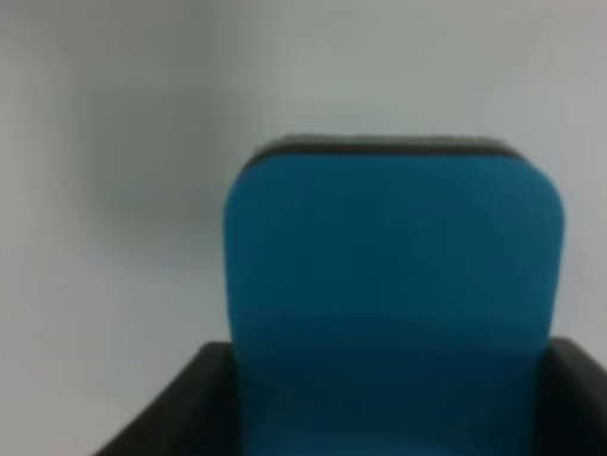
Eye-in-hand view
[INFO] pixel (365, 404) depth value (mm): 123
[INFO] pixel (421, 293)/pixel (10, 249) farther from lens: pixel (10, 249)
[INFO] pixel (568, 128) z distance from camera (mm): 225
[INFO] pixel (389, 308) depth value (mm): 118
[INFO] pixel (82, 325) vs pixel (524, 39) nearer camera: pixel (524, 39)
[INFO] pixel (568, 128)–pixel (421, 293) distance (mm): 134
